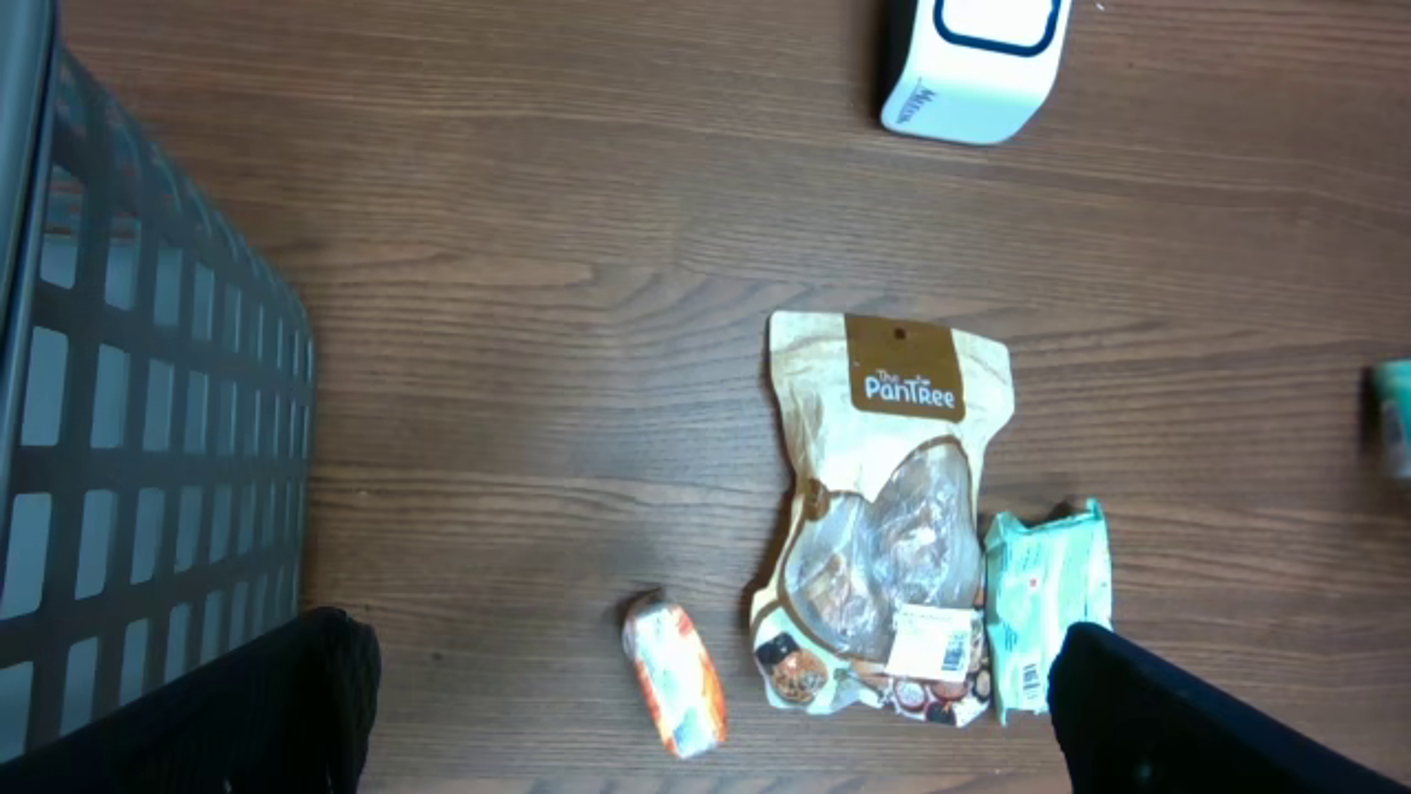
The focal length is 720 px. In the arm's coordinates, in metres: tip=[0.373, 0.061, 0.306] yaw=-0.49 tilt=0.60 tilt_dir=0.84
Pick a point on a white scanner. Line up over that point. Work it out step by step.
White scanner: at (973, 47)
Going straight down, the gripper lands at: (615, 528)
Error right in the image ≈ 0.187 m
Error up in the image ≈ 0.266 m
Image right, in the arm's axes = (cos(yaw), sin(yaw)) = (cos(-0.49), sin(-0.49)) = (0.882, -0.471)
Image up, in the arm's axes = (-sin(yaw), cos(yaw)) = (0.471, 0.882)
Move = error right × image right + error up × image up = 0.187 × (0.882, -0.471) + 0.266 × (0.471, 0.882) = (0.290, 0.147) m
New position = tip + move = (0.373, 0.061) + (0.290, 0.147) = (0.663, 0.208) m
Distance to move = √(0.290² + 0.147²) = 0.325 m
Already lined up (within 0.02 m)? 0.325 ≥ 0.02, so no
